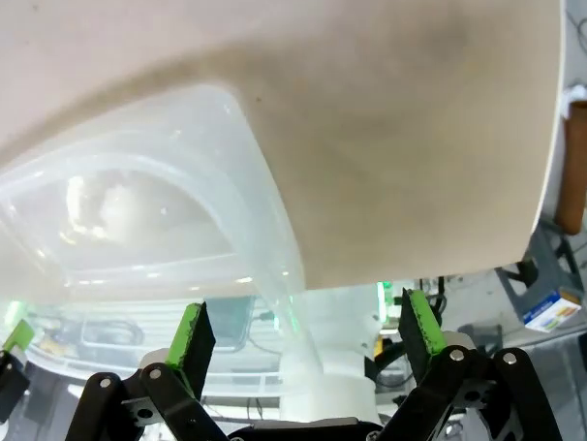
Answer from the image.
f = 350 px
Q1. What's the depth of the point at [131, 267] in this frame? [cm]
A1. About 30.6 centimeters

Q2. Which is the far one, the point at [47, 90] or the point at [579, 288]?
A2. The point at [579, 288]

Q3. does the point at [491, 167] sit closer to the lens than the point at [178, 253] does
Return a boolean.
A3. True

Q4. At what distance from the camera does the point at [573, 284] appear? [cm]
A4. About 105.8 centimeters

